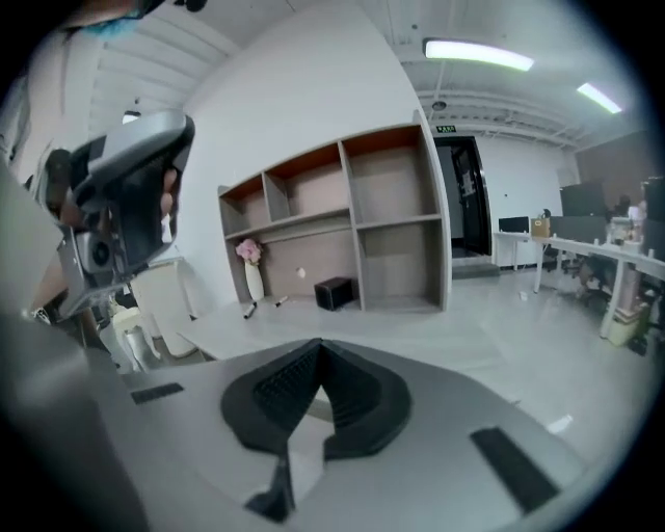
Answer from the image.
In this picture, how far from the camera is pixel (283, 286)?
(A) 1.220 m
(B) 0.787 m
B
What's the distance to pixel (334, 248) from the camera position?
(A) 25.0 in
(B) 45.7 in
A
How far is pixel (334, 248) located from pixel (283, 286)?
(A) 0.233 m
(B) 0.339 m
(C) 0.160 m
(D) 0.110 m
B
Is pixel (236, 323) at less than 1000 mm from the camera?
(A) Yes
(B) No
A
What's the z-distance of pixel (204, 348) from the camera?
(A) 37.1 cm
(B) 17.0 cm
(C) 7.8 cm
A
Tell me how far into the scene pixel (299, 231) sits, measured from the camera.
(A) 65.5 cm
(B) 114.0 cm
A
